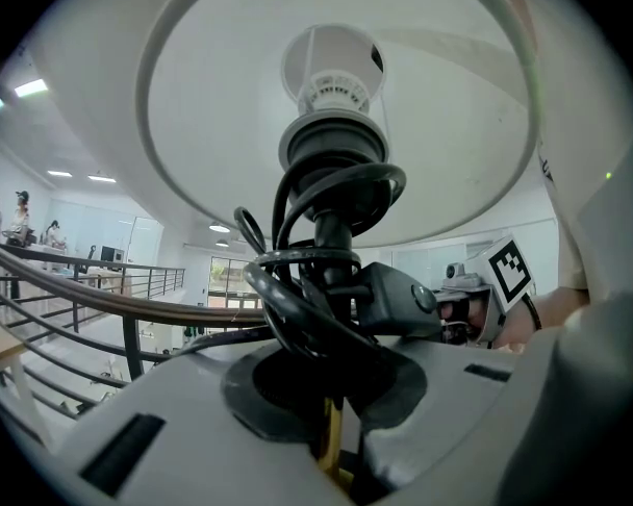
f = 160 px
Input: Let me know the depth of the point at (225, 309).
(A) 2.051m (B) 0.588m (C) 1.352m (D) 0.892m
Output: (B)
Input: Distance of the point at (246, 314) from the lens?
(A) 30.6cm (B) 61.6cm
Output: (B)
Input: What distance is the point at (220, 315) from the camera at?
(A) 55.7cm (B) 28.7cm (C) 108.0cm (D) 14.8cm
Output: (A)
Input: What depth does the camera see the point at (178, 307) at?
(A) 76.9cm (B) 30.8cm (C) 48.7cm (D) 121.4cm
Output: (C)
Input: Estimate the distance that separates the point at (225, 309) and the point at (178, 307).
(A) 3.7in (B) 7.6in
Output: (B)
